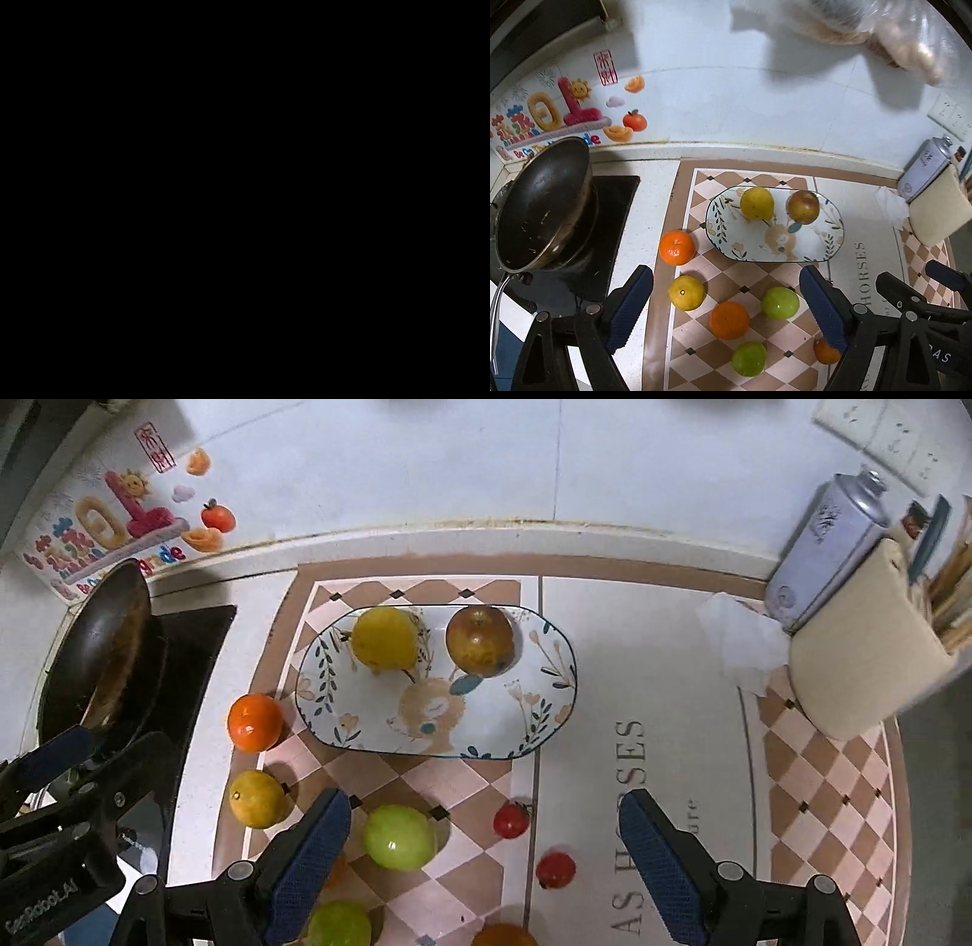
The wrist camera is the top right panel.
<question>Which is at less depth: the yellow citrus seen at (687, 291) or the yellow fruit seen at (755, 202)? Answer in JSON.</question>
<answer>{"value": "yellow citrus"}</answer>
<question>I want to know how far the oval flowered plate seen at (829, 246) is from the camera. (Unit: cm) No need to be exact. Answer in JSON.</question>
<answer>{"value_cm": 35}</answer>
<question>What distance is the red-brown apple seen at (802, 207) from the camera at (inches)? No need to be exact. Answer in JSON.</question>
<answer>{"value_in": 14}</answer>
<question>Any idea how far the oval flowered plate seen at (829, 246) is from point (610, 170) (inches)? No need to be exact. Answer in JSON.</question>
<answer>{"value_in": 22}</answer>
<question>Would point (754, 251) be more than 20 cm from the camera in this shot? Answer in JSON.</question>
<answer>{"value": true}</answer>
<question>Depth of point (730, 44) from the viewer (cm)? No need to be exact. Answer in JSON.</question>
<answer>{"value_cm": 27}</answer>
